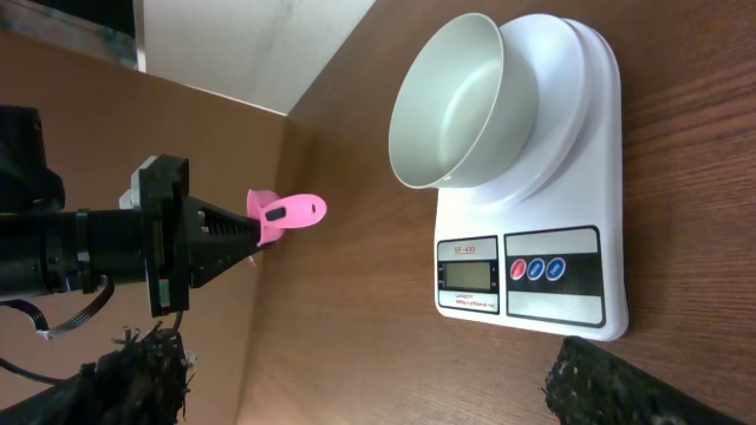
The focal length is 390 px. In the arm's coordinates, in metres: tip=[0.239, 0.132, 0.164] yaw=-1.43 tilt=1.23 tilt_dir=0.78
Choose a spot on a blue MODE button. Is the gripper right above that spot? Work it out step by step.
Blue MODE button: pixel (558, 266)
Where the gripper would land: (704, 369)
Error right in the image ≈ -0.049 m
Error up in the image ≈ 0.058 m
Image right, in the arm's axes = (cos(yaw), sin(yaw)) = (cos(-1.43), sin(-1.43)) = (0.140, -0.990)
Image up, in the arm's axes = (-sin(yaw), cos(yaw)) = (0.990, 0.140)
Move = error right × image right + error up × image up = -0.049 × (0.140, -0.990) + 0.058 × (0.990, 0.140) = (0.051, 0.057) m
New position = tip + move = (0.239, 0.132) + (0.051, 0.057) = (0.290, 0.189) m
Distance to move = √(0.051² + 0.057²) = 0.076 m
Lined up (within 0.02 m)? 0.076 ≥ 0.02, so no
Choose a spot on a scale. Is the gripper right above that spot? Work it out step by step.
Scale: pixel (528, 228)
Where the gripper would land: (704, 369)
Error right in the image ≈ -0.062 m
Error up in the image ≈ 0.088 m
Image right, in the arm's axes = (cos(yaw), sin(yaw)) = (cos(-1.43), sin(-1.43)) = (0.140, -0.990)
Image up, in the arm's axes = (-sin(yaw), cos(yaw)) = (0.990, 0.140)
Move = error right × image right + error up × image up = -0.062 × (0.140, -0.990) + 0.088 × (0.990, 0.140) = (0.078, 0.074) m
New position = tip + move = (0.239, 0.132) + (0.078, 0.074) = (0.317, 0.206) m
Distance to move = √(0.078² + 0.074²) = 0.108 m
Lined up (within 0.02 m)? 0.108 ≥ 0.02, so no
